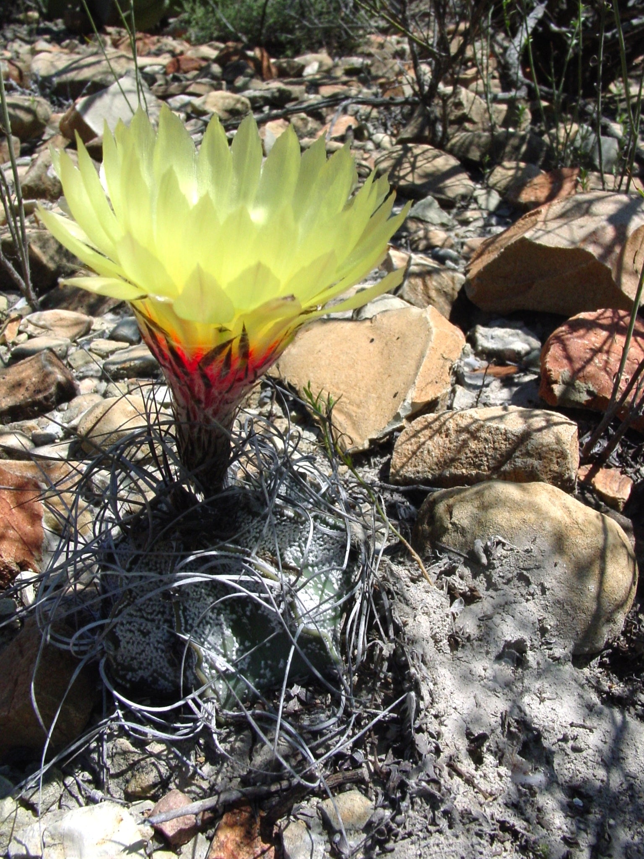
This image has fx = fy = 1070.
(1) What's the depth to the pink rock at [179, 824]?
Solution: 9.8 inches.
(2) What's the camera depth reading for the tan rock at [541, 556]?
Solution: 11.6 inches.
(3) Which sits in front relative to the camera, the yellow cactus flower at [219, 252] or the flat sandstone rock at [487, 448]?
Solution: The yellow cactus flower.
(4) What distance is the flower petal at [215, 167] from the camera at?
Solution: 10.0 inches.
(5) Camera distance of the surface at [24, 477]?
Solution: 12.9 inches.
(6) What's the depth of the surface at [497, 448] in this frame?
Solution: 13.2 inches.
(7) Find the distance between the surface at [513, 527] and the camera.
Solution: 11.7 inches.
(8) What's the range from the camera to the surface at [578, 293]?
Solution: 16.4 inches.
